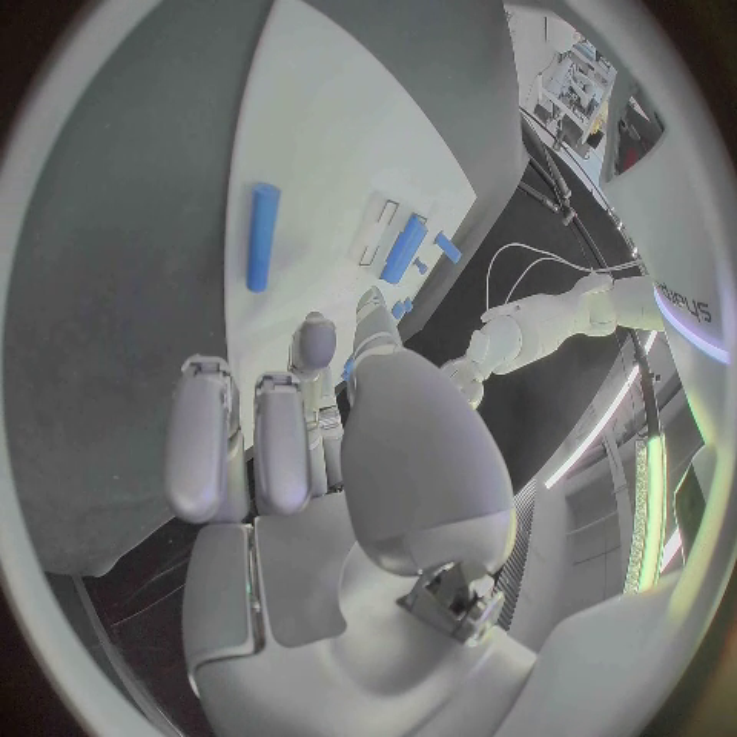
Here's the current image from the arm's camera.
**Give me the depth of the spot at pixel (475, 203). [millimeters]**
306 mm.

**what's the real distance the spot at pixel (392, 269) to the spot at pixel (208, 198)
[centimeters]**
17.1 cm.

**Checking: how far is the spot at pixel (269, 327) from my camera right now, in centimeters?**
16.7 cm.

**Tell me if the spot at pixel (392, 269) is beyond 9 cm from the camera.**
Yes.

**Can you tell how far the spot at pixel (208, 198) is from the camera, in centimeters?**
7.0 cm.

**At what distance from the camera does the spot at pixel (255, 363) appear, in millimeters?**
183 mm.

